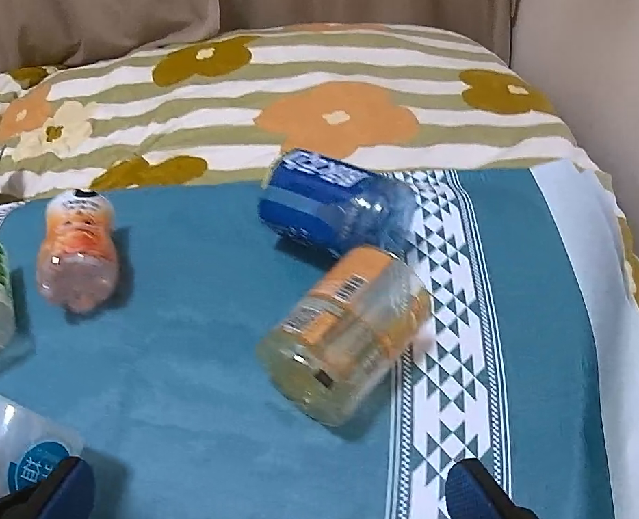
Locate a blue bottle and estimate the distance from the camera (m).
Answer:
[328, 206], 0.249 m

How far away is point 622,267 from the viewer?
8.43 inches

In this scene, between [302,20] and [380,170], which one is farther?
[302,20]

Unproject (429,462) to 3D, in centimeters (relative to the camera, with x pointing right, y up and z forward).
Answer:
(6.1, -10.4, 19.9)

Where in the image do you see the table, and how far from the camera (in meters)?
(198,439), 0.211 meters

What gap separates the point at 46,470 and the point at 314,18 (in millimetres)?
1404

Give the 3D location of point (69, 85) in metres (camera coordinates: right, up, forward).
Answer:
(-0.682, 0.542, 0.985)

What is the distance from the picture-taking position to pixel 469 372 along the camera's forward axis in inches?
9.12

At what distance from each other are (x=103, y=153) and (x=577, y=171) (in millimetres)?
816

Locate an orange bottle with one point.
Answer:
(78, 254)

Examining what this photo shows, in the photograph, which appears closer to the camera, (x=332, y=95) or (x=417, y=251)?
(x=417, y=251)

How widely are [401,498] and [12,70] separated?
1.744 meters

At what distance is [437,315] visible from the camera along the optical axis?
25.8 centimetres

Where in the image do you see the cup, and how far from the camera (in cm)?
[9,459], 12.9 cm

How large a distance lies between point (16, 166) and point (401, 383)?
3.173 ft

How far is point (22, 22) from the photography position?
103.3 centimetres

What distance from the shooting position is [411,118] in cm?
74.1

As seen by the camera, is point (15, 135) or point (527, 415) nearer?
point (527, 415)

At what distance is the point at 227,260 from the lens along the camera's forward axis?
0.297 m

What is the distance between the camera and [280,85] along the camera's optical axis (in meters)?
0.844

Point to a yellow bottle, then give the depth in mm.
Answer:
(345, 336), 188 mm

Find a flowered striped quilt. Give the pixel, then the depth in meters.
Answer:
(266, 83), 0.852 meters

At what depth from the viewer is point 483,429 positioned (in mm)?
208
